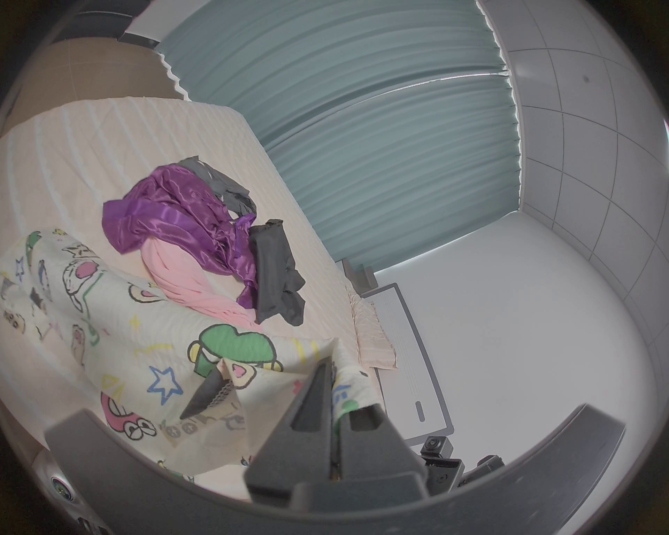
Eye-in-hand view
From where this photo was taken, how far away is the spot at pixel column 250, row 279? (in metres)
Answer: 0.43 m
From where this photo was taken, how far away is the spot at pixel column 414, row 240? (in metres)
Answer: 1.96 m
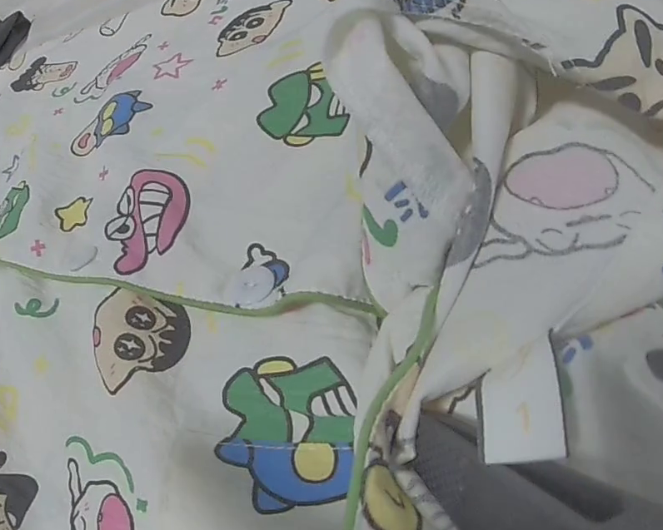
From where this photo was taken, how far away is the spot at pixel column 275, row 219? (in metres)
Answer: 0.15 m
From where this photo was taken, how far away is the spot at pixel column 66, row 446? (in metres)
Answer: 0.13 m
